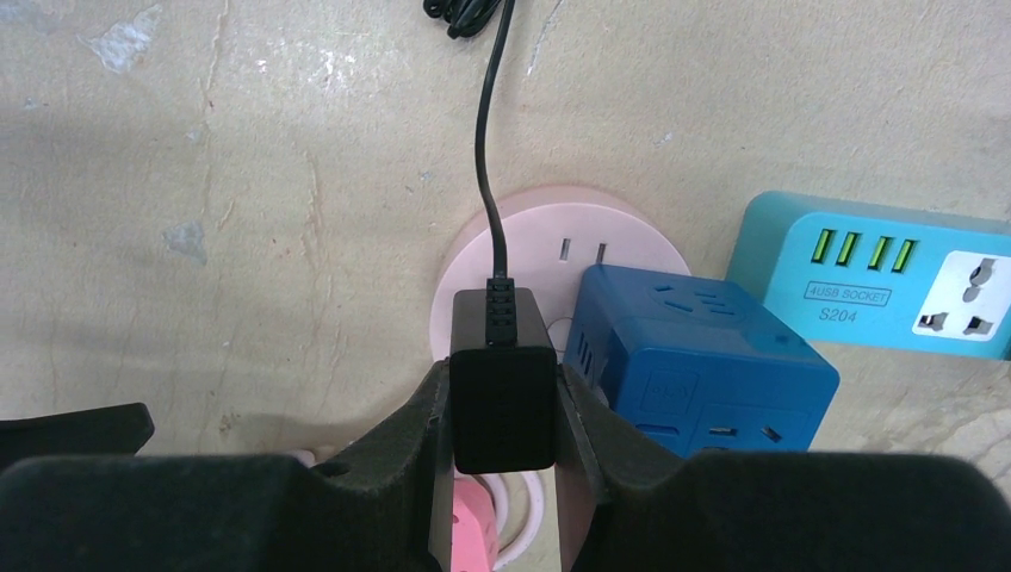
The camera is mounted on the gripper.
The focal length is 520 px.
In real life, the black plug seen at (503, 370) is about 0.051 m long.
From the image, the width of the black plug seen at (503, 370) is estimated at 0.025 m.
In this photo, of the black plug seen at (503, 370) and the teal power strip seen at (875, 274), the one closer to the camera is the black plug.
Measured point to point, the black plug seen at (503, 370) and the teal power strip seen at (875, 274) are 0.148 m apart.
